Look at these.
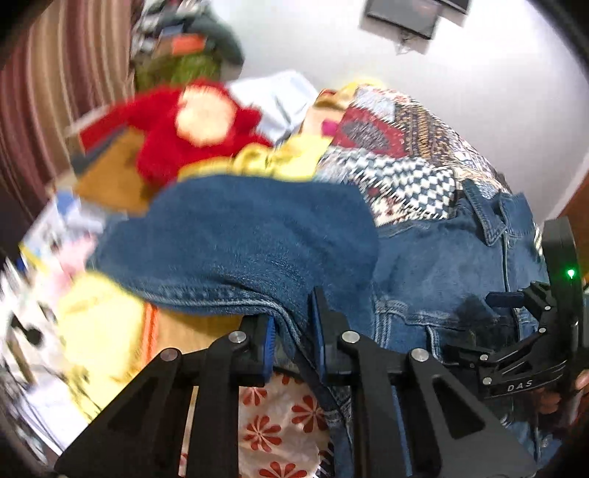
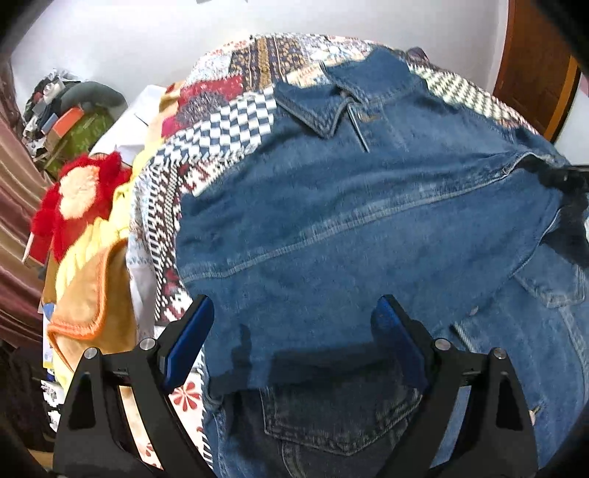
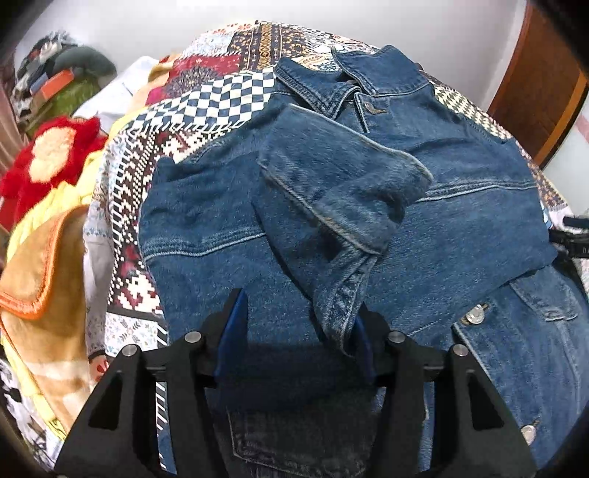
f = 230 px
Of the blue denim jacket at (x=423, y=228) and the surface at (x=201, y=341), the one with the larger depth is the blue denim jacket at (x=423, y=228).
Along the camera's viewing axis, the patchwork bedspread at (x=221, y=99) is 9.7 inches out.
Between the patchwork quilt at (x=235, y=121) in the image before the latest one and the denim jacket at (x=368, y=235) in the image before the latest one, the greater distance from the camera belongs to the patchwork quilt.
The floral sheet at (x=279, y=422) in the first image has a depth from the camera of 5.7 inches.
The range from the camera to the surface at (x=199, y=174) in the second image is 10.6 inches.
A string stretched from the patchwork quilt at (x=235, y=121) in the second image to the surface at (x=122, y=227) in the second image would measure 8.5 inches.
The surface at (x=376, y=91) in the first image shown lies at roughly 21.9 inches from the camera.
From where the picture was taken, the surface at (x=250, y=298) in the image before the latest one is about 6.7 inches away.
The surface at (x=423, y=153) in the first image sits 17.1 inches from the camera.
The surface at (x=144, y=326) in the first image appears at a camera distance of 4.6 inches.
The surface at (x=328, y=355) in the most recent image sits 4.4 inches from the camera.
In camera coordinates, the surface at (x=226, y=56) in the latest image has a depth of 13.9 inches.
